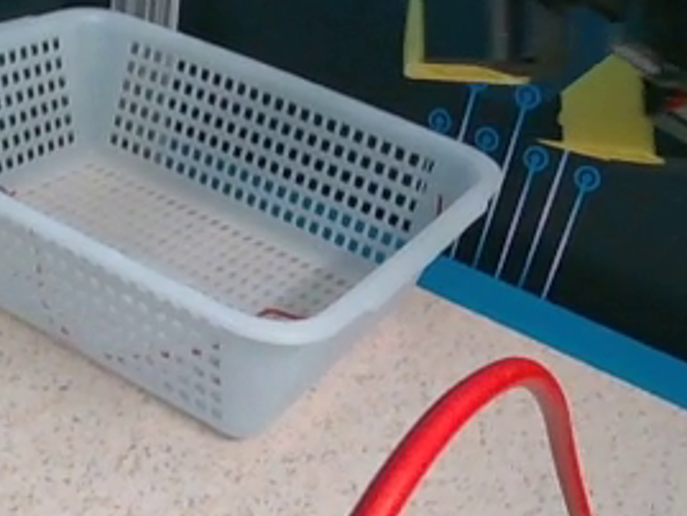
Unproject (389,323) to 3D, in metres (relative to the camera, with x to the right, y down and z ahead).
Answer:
(0.029, 0.043, 0.644)

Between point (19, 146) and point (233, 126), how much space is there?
152mm

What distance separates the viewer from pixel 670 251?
2.181 feet

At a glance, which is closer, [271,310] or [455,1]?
[455,1]

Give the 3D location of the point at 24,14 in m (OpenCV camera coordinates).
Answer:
(-0.225, -0.171, 0.694)

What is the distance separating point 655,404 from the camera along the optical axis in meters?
0.621

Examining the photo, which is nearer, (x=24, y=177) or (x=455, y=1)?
(x=455, y=1)

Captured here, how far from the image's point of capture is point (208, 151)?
2.357 feet

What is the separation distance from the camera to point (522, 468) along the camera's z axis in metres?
0.548

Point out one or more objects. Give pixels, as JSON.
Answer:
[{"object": "red cable", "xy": [425, 463]}]

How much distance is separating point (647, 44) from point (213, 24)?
1.594 ft

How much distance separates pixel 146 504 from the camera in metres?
0.473

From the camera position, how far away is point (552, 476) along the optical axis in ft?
1.793

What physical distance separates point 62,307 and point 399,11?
320 mm

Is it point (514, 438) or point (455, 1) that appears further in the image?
point (514, 438)

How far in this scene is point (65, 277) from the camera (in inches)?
19.82

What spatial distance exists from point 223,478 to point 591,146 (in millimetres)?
239

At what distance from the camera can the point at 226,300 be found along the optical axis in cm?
62.3
